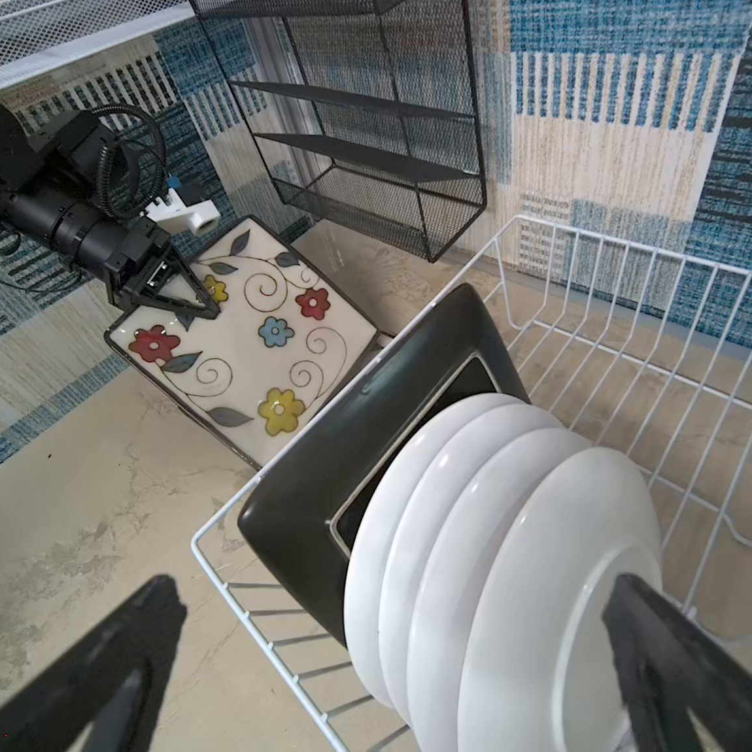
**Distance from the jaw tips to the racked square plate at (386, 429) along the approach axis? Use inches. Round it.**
6 in

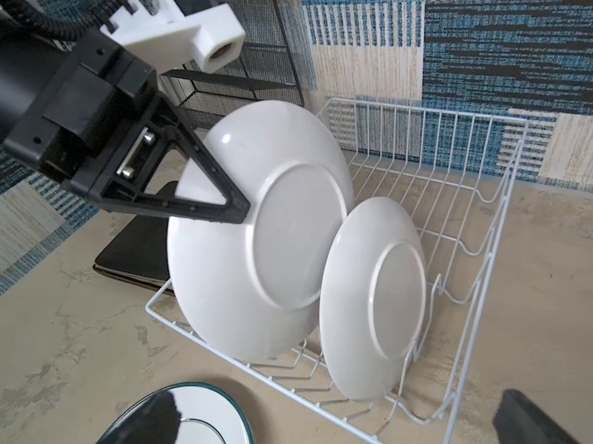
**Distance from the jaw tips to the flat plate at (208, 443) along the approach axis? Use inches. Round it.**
6 in

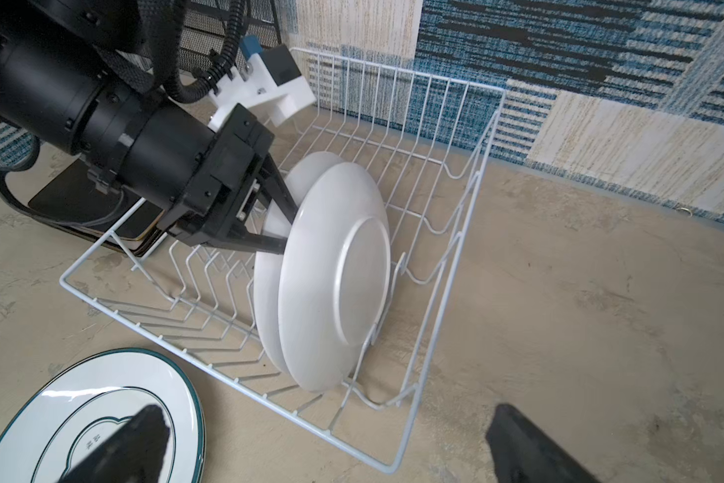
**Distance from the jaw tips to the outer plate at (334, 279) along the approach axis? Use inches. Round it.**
6 in

